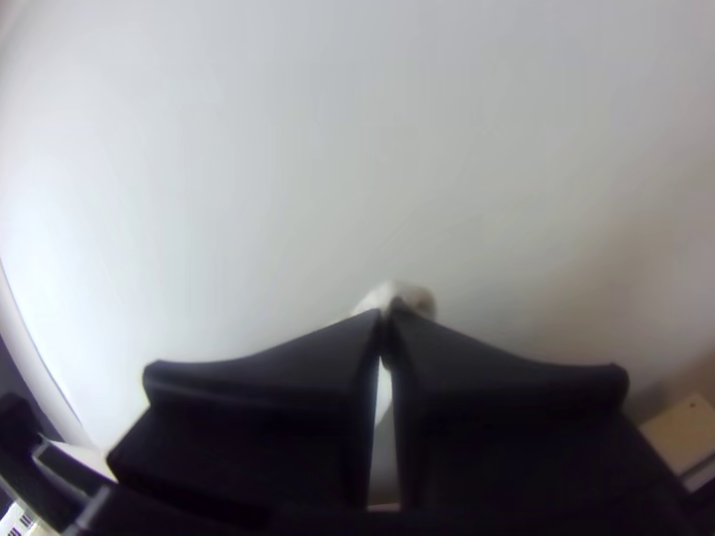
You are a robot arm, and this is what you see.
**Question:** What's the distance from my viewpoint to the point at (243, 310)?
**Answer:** approximately 43.8 centimetres

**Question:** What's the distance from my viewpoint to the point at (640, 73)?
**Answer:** approximately 25.2 centimetres

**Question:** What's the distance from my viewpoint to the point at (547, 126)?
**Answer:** approximately 30.3 centimetres

